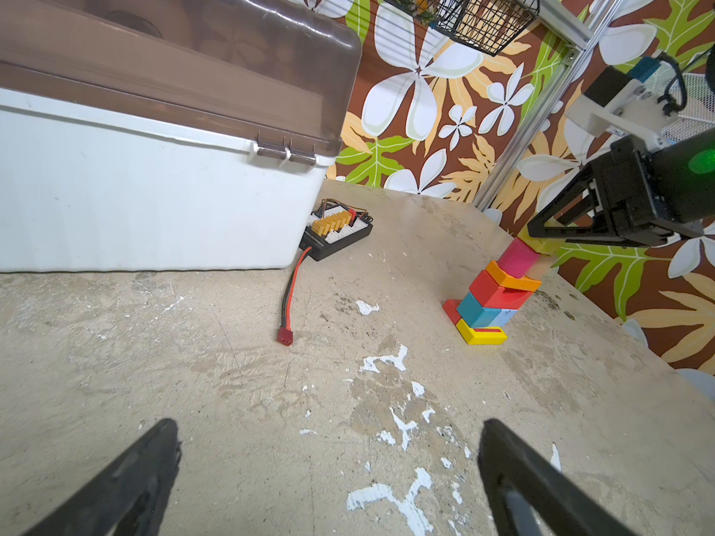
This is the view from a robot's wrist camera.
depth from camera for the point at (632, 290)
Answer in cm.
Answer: That's 66.7 centimetres.
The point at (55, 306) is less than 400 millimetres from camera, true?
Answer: Yes
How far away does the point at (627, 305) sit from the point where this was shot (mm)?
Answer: 673 millimetres, roughly.
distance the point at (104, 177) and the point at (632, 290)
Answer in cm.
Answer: Straight line: 86.6 centimetres.
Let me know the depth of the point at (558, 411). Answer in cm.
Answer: Roughly 35.7 centimetres.
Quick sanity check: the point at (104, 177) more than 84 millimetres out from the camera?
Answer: Yes
